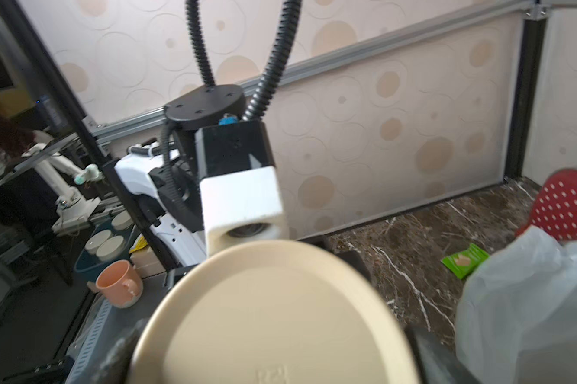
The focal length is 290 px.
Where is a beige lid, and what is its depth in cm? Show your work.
Location: (210, 380)
Opposite edges: (140, 339), (406, 339)
Span in the image = 406 − 140 = 266 px
Actual span ≈ 7.5 cm
Depth = focal length × actual span ÷ span in the image = 290 × 7.5 ÷ 266 = 8.2 cm
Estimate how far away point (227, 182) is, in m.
0.110
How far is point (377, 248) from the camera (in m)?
0.729
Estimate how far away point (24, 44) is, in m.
0.561
